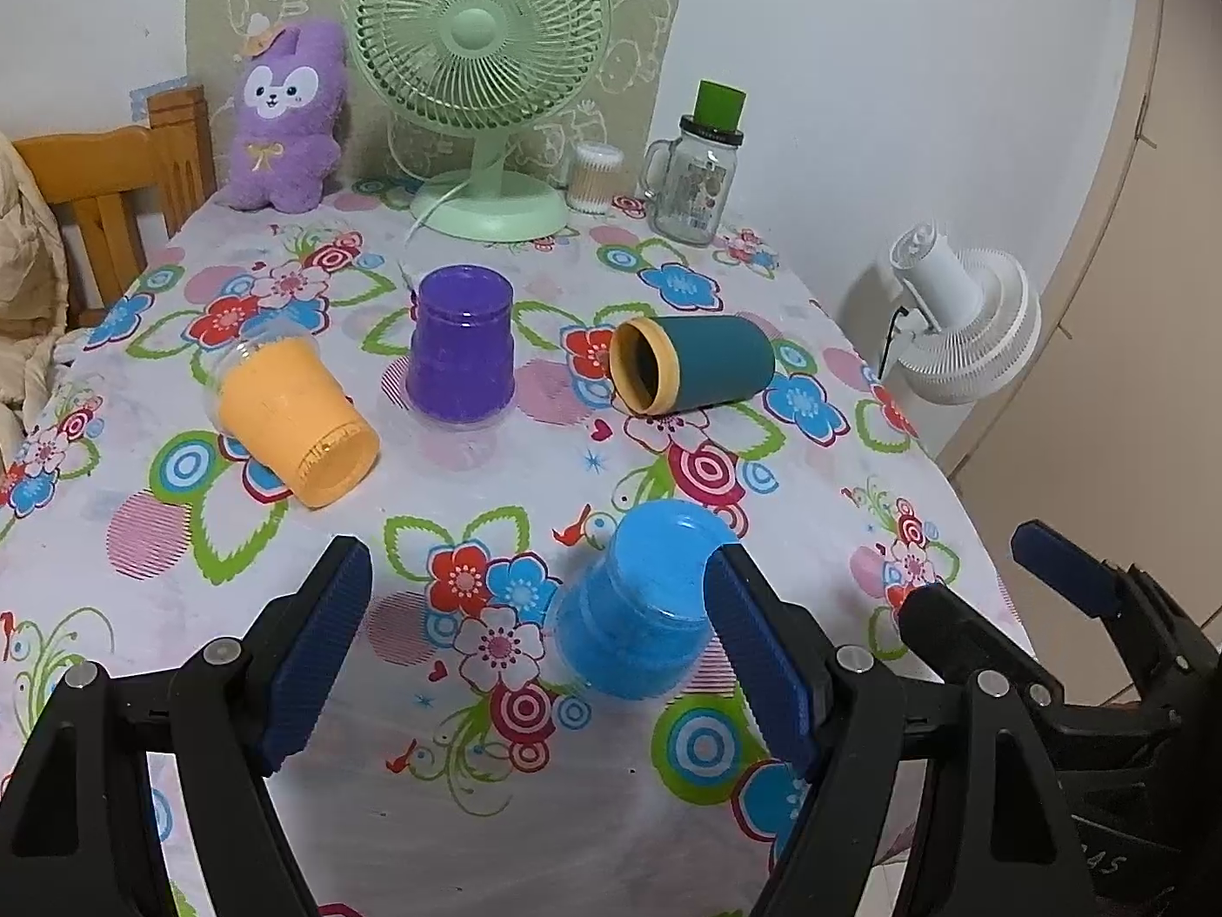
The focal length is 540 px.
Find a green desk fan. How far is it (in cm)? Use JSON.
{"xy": [481, 12], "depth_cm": 33.0}
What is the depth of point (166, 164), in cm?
50.4
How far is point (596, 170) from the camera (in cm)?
57.3
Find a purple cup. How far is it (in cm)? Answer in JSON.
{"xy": [462, 342], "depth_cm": 28.8}
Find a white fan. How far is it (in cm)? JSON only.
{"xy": [978, 303], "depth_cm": 59.5}
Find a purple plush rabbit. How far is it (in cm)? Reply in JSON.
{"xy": [292, 87], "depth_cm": 45.9}
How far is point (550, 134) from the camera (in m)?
0.612
